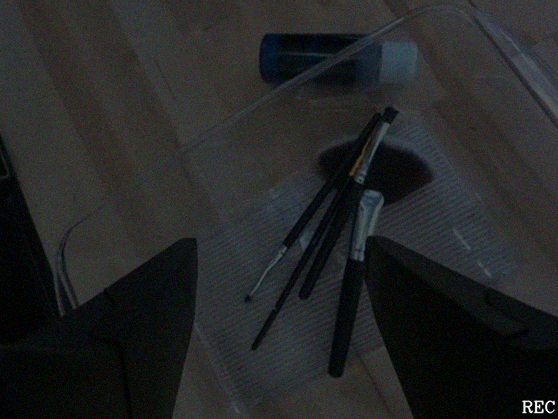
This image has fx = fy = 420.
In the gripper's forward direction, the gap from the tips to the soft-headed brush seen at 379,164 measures 159 mm.
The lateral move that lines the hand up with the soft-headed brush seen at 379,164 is 71 mm to the right.
